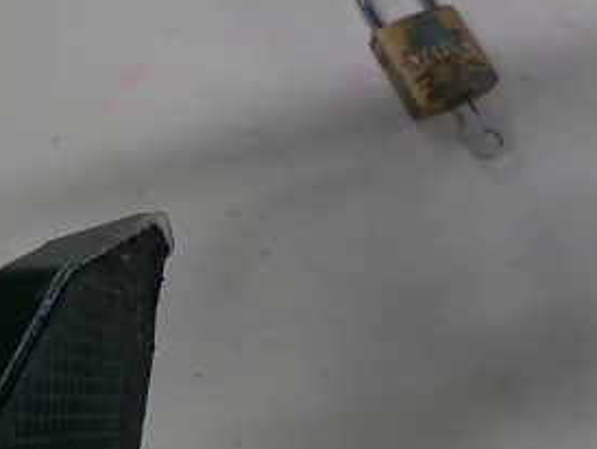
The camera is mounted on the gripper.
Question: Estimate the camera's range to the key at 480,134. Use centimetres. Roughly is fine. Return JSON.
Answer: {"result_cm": 20}

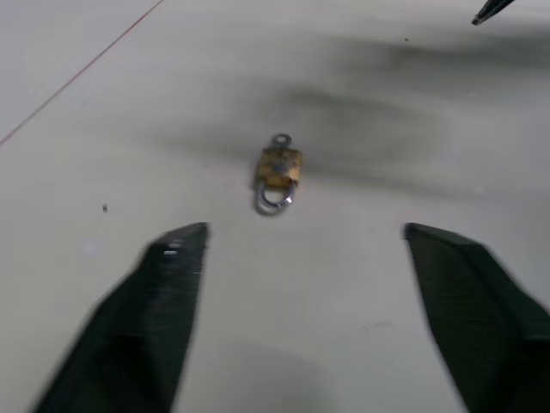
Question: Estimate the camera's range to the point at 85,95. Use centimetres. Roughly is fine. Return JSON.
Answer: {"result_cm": 24}

